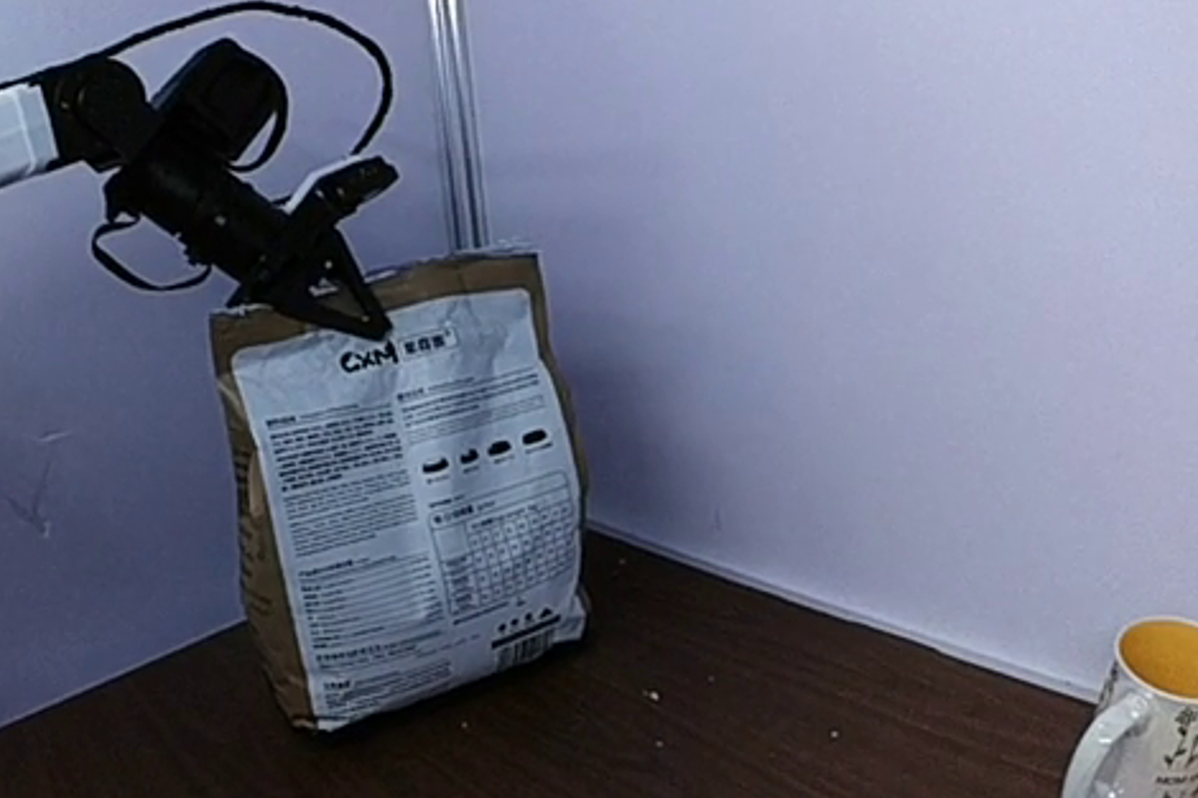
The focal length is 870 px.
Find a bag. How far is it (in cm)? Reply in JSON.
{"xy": [411, 462], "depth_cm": 57.3}
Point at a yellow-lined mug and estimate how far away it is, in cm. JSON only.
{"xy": [1148, 755], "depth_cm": 37.6}
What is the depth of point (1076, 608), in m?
0.56
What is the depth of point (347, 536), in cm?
54.9
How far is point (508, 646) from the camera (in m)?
0.63
